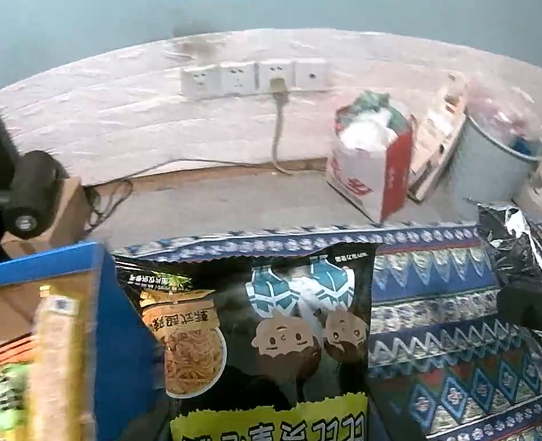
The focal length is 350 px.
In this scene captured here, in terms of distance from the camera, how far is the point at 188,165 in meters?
0.947

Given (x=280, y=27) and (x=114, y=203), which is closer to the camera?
(x=280, y=27)

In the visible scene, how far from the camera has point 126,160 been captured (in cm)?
89.7

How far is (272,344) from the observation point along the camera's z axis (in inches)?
3.75

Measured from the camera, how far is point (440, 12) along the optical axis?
661 millimetres

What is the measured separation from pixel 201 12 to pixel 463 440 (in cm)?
82.5

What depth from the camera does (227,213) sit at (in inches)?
35.20

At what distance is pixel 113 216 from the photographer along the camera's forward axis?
2.945 feet

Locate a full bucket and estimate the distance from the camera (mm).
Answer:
(491, 160), 724 mm

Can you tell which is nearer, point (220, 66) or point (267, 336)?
point (267, 336)

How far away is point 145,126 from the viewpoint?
0.834 metres

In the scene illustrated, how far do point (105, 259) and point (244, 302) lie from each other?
0.148 metres

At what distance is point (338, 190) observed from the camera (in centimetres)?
91.6

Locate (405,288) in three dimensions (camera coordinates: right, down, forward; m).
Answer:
(0.132, 0.062, 0.320)

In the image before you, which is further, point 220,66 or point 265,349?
point 220,66

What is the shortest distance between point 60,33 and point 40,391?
0.775 meters

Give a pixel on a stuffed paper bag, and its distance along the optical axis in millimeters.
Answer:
[374,165], 710 millimeters

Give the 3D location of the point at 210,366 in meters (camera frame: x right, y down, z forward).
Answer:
(-0.017, 0.039, 0.088)

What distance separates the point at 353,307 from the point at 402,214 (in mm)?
841
